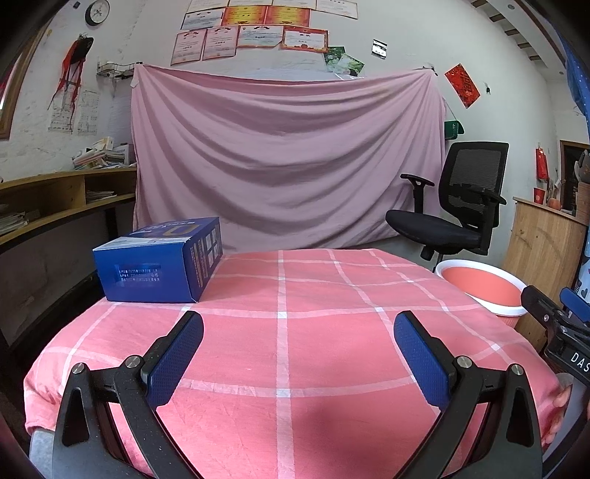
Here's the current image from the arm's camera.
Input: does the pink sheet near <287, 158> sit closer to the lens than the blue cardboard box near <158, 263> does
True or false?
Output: false
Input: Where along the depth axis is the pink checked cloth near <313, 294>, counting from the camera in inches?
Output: 11.1
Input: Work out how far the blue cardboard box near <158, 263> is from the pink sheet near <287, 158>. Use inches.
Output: 38.8
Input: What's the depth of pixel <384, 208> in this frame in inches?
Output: 47.6
